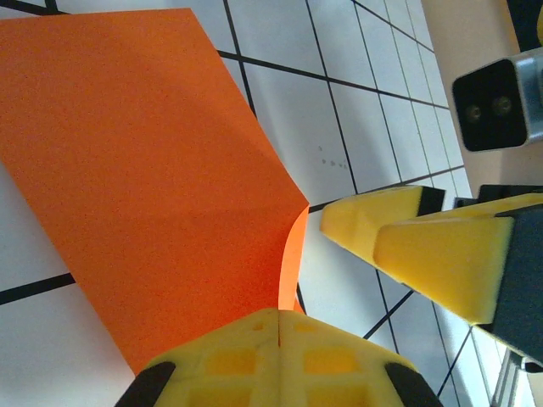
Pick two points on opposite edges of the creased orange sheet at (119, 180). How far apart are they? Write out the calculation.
Actual span ≈ 9.9 cm
Edges: (43, 227), (246, 104)
Apparent span = √((246 - 43)² + (227 - 104)²) = 237 px
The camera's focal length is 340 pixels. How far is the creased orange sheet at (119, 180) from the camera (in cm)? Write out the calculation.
Distance = focal length · actual span / apparent span = 340 · 9.9 / 237 = 14.2 cm
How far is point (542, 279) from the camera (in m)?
0.098
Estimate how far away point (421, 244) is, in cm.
10.8
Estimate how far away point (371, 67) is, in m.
0.350
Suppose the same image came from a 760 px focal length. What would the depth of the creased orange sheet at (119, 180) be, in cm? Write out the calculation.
Distance = focal length · actual span / apparent span = 760 · 9.9 / 237 = 31.7 cm
